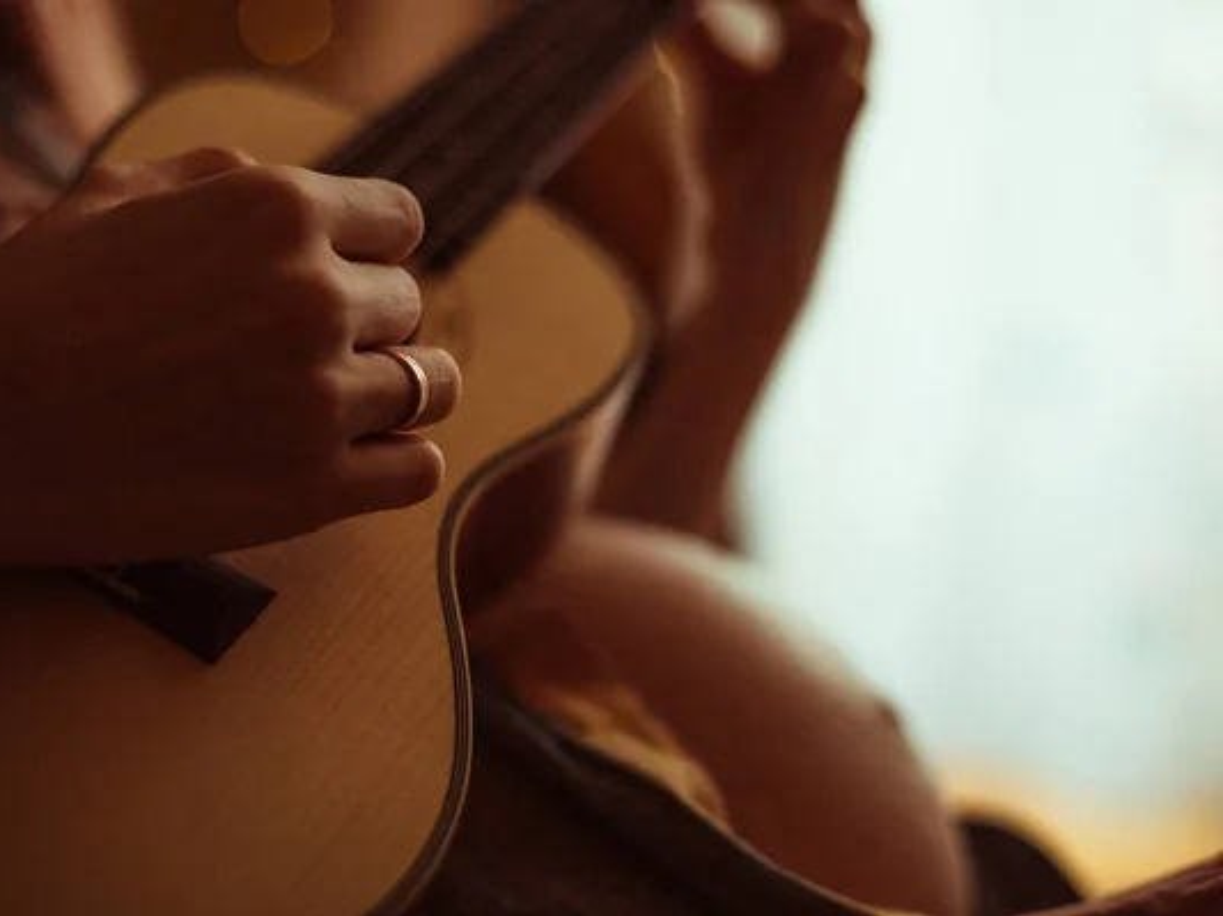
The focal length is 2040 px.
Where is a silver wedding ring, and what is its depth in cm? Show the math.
Location: (414, 379)
Opposite edges: (400, 350), (418, 421)
Span in pixels = √((418 - 400)² + (421 - 350)²) = 73 px
Physical span ≈ 2.0 cm
Depth = focal length × physical span / span in pixels = 2040 × 2.0 / 73 = 55.9 cm
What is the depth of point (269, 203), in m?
0.525
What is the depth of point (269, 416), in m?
0.527
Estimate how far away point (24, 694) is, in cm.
53.7
